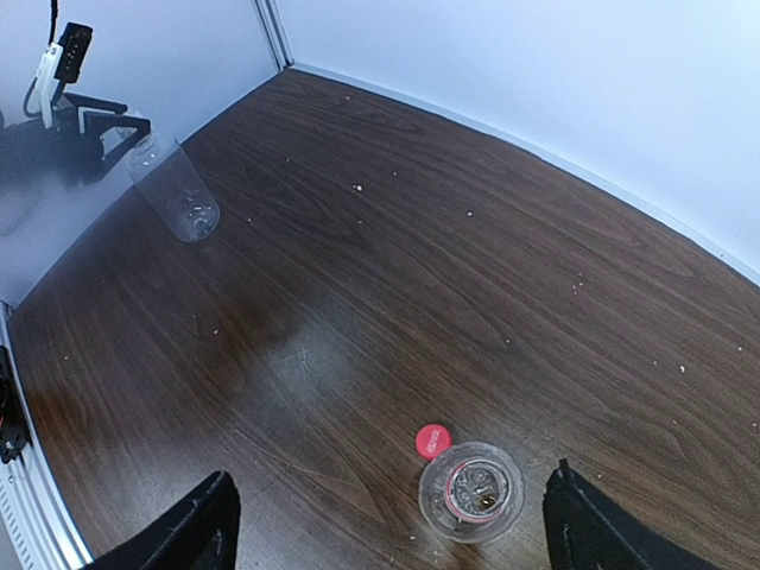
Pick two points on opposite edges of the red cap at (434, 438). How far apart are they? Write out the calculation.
Physical span ≈ 2.9 cm
Endpoints: (418, 450), (447, 429)
Span in the image = sqrt((447 - 418)^2 + (450 - 429)^2) = 36 px
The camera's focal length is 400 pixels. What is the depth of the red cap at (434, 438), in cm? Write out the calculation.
Depth = focal length * physical span / span in the image = 400 * 2.9 / 36 = 32.2 cm
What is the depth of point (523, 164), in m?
0.469
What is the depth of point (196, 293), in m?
0.432
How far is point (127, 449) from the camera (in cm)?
33.9
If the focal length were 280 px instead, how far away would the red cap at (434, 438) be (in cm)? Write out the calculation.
Depth = focal length * physical span / span in the image = 280 * 2.9 / 36 = 22.6 cm
